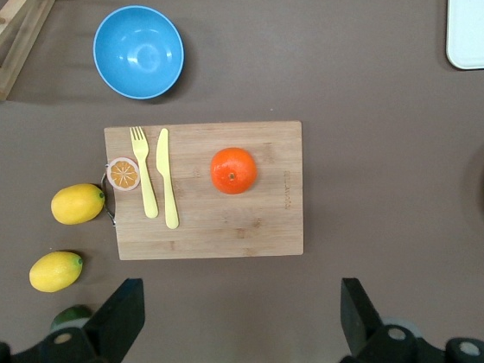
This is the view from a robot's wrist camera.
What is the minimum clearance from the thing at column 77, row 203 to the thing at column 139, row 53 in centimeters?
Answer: 15.8 cm
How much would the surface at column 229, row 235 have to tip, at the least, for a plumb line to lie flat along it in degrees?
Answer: 89 deg
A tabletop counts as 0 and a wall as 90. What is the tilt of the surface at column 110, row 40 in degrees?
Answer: 50 deg
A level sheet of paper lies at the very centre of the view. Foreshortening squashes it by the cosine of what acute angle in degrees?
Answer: 14 deg
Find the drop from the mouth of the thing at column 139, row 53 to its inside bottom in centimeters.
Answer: 4.0 cm
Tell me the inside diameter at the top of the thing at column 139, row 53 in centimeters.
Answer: 12.4 cm
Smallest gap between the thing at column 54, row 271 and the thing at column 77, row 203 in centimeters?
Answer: 6.3 cm
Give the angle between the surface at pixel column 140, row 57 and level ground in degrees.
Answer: 7 deg
